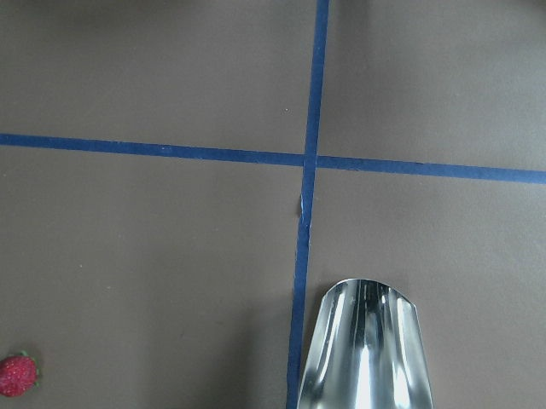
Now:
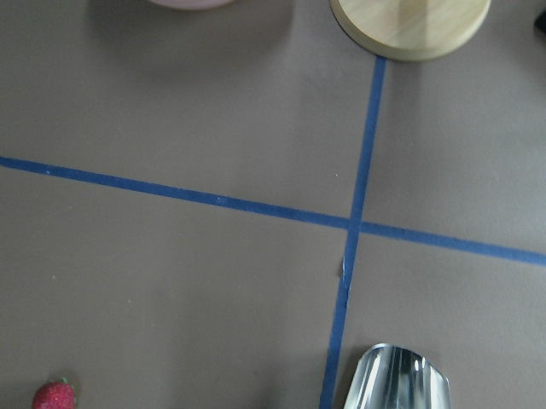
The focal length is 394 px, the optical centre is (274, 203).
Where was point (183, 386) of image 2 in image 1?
[149, 344]
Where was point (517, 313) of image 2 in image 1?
[485, 234]
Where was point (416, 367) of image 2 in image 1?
[383, 297]
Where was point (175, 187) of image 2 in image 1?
[115, 140]
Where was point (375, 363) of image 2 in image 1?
[340, 298]
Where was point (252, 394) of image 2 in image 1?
[220, 345]
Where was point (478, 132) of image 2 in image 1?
[433, 46]
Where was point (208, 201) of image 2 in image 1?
[152, 151]
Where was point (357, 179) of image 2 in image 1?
[308, 111]
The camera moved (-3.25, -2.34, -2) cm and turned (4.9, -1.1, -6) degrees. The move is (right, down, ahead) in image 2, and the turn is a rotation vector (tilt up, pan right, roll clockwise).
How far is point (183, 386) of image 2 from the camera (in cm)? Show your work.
Same point in image 1: (149, 344)
Lens distortion: small
Corrected for the turn = (149, 344) rotated by (-4.9, 1.1, 6) degrees = (137, 368)
Disparity in x = 137 − 183 = -46 px
Pixels from centre = 137 − 274 = -137 px
Depth = (focal length × move right − pixels from centre × move ahead) ÷ disparity = (394 × (-3.25) − (-137) × (-2)) ÷ (-46) = (-1280.5 − 274) ÷ (-46) = -1554.5 ÷ (-46) = 33.8 cm
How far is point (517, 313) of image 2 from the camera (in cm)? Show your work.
Same point in image 1: (485, 234)
Lens distortion: small
Corrected for the turn = (485, 234) rotated by (-4.9, 1.1, 6) degrees = (491, 292)
Disparity in x = 491 − 517 = -26 px
Pixels from centre = 491 − 274 = 217 px
Depth = (focal length × move right − pixels from centre × move ahead) ÷ disparity = (394 × (-3.25) − 217 × (-2)) ÷ (-26) = (-1280.5 − (-434)) ÷ (-26) = -846.5 ÷ (-26) = 32.6 cm
